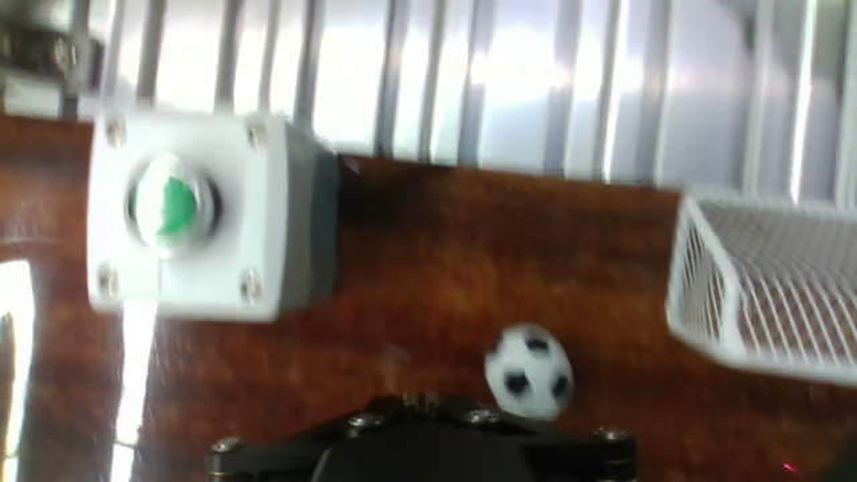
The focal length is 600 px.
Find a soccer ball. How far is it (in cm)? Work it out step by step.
Location: (528, 367)
Edges: (486, 372), (571, 372)
Span in the image = 571 - 486 = 85 px
Physical span ≈ 3.6 cm
Distance from the camera = focal length · physical span / span in the image = 600 · 3.6 / 85 = 25.4 cm
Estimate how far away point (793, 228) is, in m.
0.258
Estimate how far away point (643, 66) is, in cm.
27.5
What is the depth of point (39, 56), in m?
0.290
